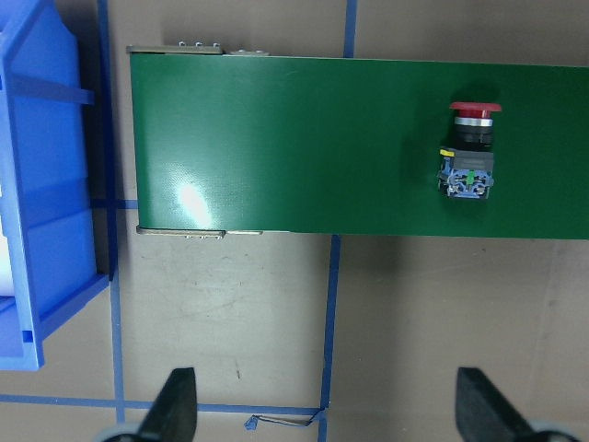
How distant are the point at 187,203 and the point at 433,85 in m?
0.23

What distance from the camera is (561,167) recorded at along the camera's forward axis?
0.37m

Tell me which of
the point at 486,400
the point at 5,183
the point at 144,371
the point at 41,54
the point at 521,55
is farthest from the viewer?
the point at 144,371

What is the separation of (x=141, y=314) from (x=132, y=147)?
0.18m

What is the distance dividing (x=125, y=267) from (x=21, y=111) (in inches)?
7.79

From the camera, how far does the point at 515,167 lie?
0.37 metres

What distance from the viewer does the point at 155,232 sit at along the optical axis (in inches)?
15.12

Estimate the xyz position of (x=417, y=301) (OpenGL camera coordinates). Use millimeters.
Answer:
(134, -88, -474)

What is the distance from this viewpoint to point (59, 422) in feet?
1.66

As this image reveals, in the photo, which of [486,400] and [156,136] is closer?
[486,400]

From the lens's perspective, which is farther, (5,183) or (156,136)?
(156,136)

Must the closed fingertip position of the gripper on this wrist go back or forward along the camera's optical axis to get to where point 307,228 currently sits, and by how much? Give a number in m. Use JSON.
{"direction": "forward", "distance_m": 0.223}

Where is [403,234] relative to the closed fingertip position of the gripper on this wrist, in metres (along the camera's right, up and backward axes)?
(0.084, 0.047, -0.225)

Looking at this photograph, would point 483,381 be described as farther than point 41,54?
No

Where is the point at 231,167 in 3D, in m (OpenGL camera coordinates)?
(-0.057, 0.049, -0.373)

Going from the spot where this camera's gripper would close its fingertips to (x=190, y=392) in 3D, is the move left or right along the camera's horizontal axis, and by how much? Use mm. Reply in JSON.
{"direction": "left", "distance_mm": 47}

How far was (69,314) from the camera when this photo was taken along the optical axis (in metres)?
0.39

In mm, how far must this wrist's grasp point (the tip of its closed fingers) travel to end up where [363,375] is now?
359

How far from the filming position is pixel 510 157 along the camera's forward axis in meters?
0.37

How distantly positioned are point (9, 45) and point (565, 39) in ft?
1.58

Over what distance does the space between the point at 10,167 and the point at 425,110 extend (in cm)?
32.4

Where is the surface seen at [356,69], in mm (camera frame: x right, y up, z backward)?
(50, 128, -356)

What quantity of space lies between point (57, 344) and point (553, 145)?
21.56 inches

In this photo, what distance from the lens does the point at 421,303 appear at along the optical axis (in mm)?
474

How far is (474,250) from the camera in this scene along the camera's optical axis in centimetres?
46.1

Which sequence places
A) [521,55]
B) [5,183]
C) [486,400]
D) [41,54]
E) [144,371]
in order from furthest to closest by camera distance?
1. [144,371]
2. [521,55]
3. [41,54]
4. [5,183]
5. [486,400]

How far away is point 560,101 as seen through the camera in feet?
1.18
